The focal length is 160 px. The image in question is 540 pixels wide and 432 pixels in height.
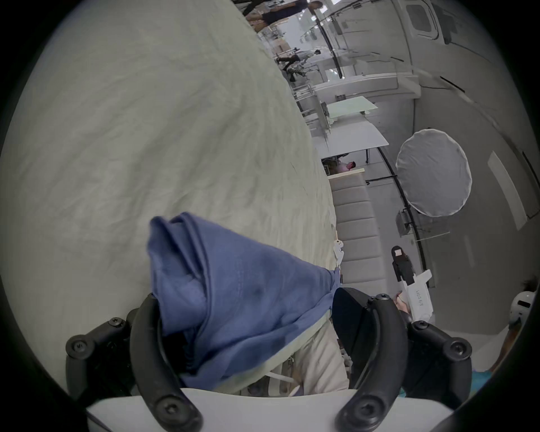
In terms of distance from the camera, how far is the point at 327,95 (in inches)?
169.29

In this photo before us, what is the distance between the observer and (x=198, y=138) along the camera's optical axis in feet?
0.375

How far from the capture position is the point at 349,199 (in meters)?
1.261

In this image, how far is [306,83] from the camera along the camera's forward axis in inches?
196.31

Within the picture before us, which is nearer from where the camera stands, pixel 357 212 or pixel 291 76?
pixel 357 212

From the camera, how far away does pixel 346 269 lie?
103.2 cm

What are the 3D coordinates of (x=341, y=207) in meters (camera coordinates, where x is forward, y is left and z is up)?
(1.272, -0.599, 0.078)

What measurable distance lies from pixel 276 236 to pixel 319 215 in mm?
433

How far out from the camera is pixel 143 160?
0.071 meters

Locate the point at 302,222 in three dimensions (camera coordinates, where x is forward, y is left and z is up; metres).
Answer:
(0.354, -0.072, -0.014)

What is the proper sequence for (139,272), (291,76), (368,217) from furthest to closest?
(291,76) → (368,217) → (139,272)

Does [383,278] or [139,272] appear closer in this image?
[139,272]

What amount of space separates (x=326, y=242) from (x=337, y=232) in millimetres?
598

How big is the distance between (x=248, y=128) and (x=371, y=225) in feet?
4.002

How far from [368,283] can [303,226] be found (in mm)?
919

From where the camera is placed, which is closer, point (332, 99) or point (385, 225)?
point (332, 99)

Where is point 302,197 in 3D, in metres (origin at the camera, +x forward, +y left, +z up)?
(0.402, -0.082, 0.049)

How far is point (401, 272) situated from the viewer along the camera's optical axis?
31.3 centimetres

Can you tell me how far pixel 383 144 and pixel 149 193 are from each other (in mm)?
3411

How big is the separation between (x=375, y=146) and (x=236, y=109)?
10.588 feet

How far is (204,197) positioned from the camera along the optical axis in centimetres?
11.4

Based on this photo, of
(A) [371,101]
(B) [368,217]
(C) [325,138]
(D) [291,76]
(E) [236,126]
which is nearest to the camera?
(E) [236,126]

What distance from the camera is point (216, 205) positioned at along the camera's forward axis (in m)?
0.125
